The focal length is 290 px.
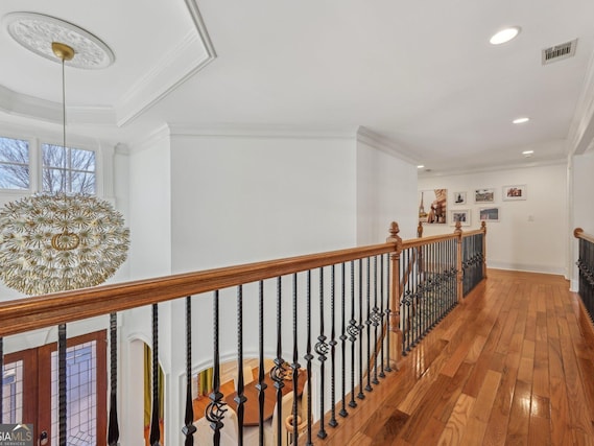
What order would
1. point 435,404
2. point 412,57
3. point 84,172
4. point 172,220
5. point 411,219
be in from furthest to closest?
point 411,219, point 84,172, point 172,220, point 412,57, point 435,404

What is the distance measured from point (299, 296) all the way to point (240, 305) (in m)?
2.69

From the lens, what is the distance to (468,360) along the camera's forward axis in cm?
223

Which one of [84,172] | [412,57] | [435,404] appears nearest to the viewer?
[435,404]

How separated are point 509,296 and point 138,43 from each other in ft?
16.6

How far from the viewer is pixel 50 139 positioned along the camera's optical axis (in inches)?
157

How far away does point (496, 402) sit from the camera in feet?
5.70

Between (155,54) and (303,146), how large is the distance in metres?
1.87

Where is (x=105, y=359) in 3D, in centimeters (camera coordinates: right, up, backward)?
(-280, -201, -431)

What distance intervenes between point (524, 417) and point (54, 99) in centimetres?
476

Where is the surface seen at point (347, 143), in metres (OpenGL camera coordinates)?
(0.63, 1.00, -3.65)

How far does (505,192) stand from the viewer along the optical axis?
6.09m

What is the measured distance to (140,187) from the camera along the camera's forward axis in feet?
14.3

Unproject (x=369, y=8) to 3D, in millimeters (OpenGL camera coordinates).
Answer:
(414, 1229, -1666)

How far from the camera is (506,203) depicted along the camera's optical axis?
6.10 meters

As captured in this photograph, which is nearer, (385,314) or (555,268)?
(385,314)

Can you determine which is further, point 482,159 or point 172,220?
point 482,159

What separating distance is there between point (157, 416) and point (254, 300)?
279cm

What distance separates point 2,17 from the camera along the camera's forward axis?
188cm

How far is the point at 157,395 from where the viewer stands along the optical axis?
913 mm

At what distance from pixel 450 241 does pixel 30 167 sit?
17.8ft

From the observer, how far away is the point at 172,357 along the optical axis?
3.52 metres
